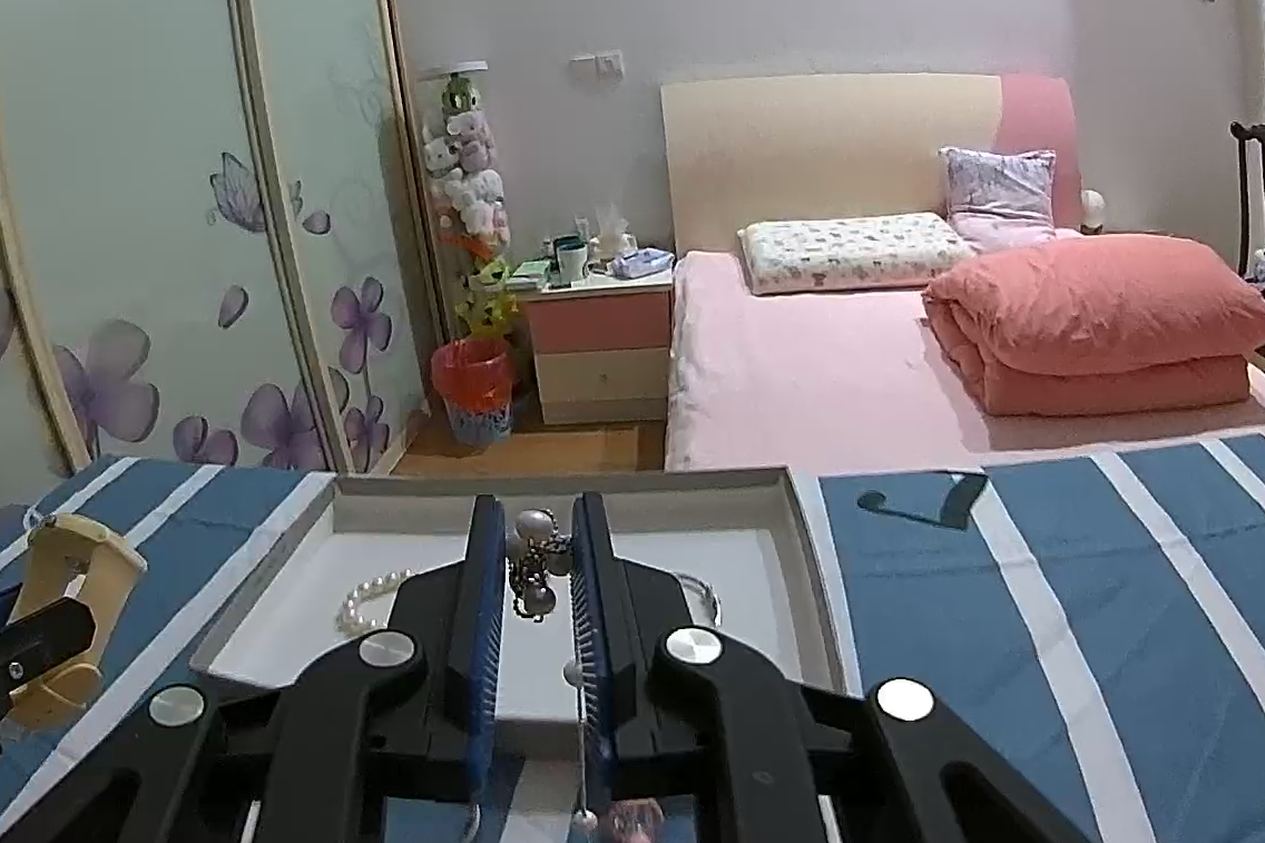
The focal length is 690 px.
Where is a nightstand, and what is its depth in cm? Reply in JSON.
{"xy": [598, 336], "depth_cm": 207.7}
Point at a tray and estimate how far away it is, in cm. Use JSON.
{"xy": [728, 527], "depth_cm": 42.3}
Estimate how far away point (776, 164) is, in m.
2.045
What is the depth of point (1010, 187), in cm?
175.2
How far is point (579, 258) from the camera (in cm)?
214.3
